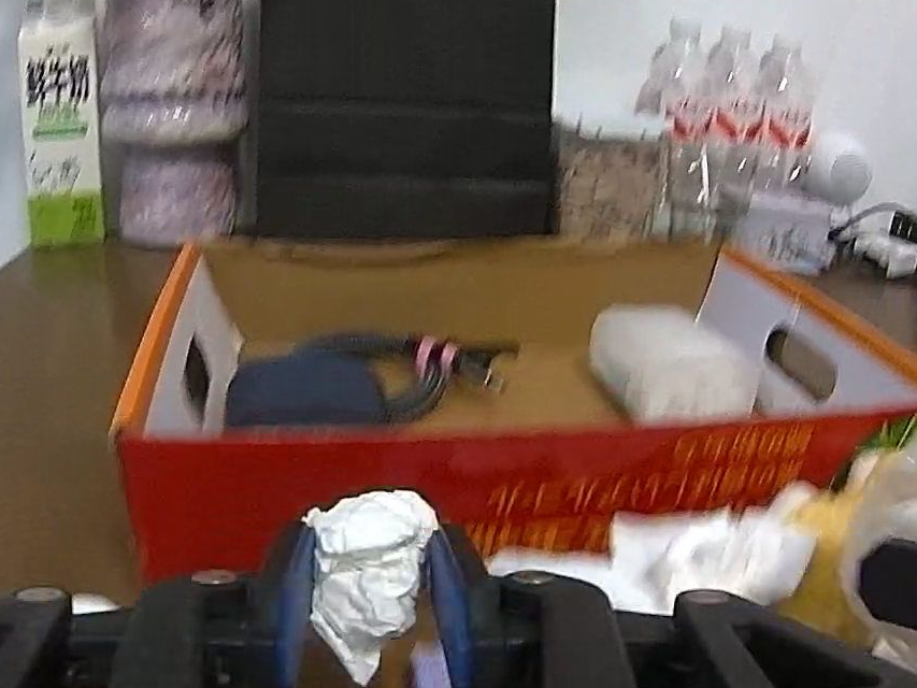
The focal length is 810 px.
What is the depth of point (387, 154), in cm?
68.3
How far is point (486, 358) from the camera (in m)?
0.438
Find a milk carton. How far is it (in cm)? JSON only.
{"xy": [63, 117], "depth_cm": 67.5}
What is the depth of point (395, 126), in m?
0.676
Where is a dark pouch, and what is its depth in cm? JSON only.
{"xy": [303, 390], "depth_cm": 35.6}
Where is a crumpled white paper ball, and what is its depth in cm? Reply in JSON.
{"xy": [370, 573], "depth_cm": 13.2}
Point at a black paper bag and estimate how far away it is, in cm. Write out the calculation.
Position in the image: (407, 55)
Edge pixels: (258, 60), (553, 60)
Apparent span = 553 - 258 = 295 px
Physical span ≈ 25.4 cm
Depth = focal length * physical span / apparent span = 810 * 25.4 / 295 = 69.7 cm
